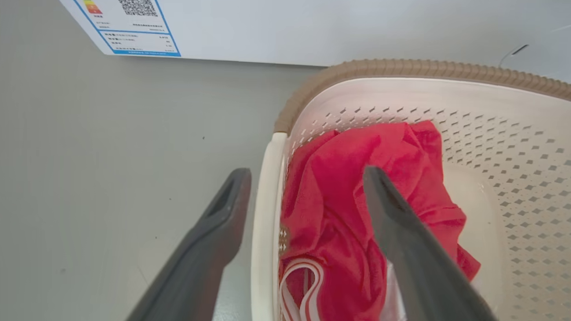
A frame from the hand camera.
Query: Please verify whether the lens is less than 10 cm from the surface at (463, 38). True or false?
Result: False
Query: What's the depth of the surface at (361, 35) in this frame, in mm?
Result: 248 mm
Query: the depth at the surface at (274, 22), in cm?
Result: 24.2 cm
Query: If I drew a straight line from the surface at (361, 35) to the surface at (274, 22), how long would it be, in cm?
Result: 8.1 cm
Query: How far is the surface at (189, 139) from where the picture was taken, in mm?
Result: 307 mm
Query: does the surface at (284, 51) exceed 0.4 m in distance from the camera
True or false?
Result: False
